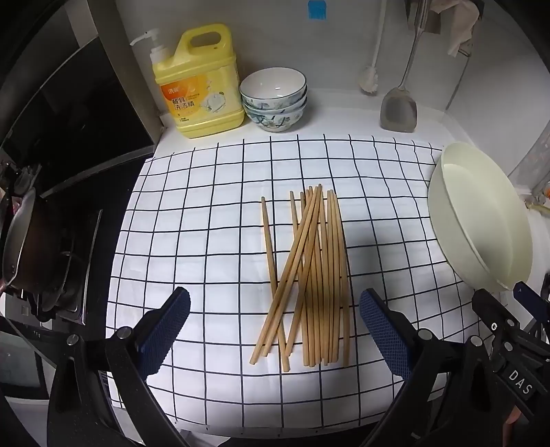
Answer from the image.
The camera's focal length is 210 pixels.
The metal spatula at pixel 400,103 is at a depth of 12 in.
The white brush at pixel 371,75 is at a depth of 13 in.
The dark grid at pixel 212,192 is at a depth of 13 in.
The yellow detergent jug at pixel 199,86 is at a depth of 11 in.
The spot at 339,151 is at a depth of 13 in.
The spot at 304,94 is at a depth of 12 in.
